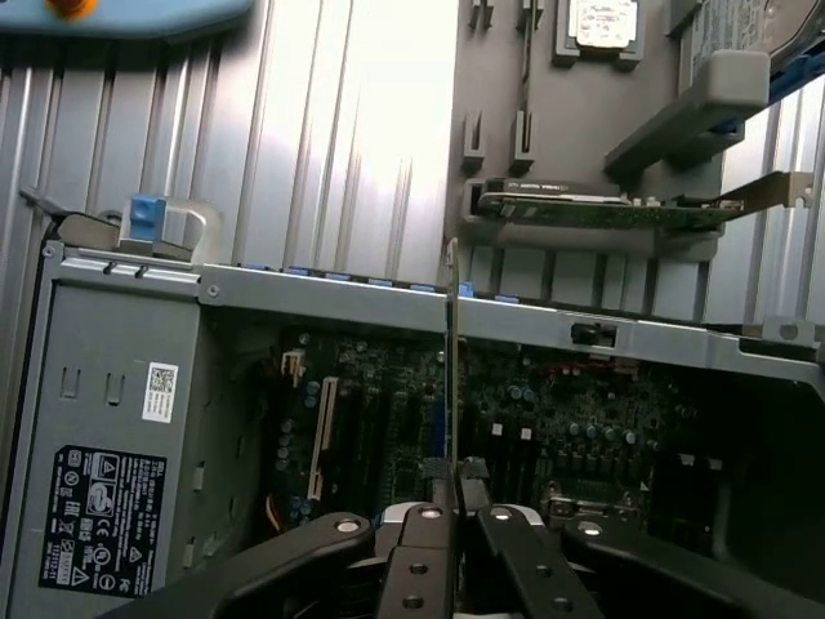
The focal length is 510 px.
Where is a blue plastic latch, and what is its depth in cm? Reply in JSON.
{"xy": [147, 213], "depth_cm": 22.6}
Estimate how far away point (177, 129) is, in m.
0.388
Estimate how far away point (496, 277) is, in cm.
38.7
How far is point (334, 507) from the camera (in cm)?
36.5
